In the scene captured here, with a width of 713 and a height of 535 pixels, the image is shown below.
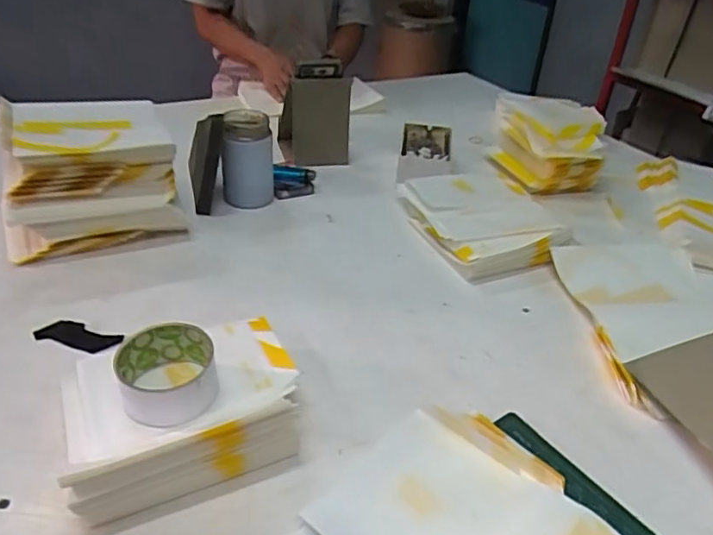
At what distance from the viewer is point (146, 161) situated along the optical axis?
2.717ft

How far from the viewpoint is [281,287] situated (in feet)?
2.476

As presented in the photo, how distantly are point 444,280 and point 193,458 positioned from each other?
1.342ft

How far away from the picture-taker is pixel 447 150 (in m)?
1.034

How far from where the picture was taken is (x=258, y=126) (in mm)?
907

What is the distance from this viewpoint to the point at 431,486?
1.627 feet

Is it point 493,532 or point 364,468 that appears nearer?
point 493,532

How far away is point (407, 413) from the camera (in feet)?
1.865

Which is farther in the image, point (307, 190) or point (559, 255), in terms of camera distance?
point (307, 190)

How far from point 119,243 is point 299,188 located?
301 mm

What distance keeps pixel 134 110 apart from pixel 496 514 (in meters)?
0.837

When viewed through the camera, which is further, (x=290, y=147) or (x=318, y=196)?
(x=290, y=147)

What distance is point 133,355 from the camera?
0.546 meters

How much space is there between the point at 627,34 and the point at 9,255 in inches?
81.45

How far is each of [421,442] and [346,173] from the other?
0.658 metres

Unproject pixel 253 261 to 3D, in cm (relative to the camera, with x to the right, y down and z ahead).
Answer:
(-14.3, -0.9, 81.5)

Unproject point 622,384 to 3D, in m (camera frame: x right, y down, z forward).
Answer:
(0.288, 0.126, 0.622)

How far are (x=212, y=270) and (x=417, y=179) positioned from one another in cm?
37.2

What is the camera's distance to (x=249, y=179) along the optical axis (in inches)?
39.30

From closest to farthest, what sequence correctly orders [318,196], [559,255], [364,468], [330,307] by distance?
[364,468], [330,307], [559,255], [318,196]

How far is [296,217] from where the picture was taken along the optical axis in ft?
3.058

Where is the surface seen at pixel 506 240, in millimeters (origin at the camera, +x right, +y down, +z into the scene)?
(212, -38, 819)

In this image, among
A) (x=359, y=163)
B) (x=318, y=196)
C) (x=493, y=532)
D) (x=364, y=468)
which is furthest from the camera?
(x=359, y=163)
